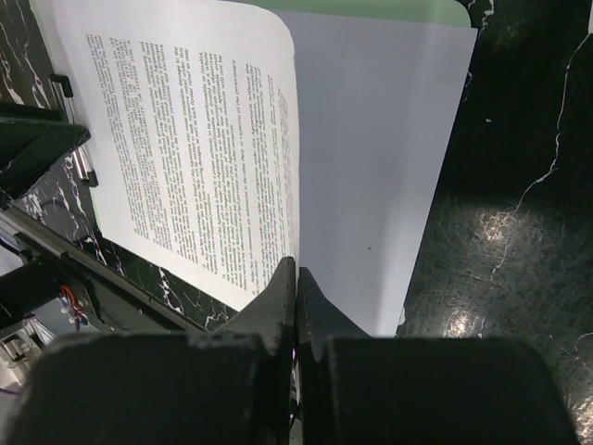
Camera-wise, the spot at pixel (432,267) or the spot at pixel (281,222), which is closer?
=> spot at pixel (432,267)
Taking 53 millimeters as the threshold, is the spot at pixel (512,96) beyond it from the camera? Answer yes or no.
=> Yes
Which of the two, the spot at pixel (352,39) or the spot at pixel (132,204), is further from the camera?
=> spot at pixel (132,204)
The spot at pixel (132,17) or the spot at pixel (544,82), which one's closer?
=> spot at pixel (544,82)
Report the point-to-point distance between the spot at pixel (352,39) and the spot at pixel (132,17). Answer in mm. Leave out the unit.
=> 146
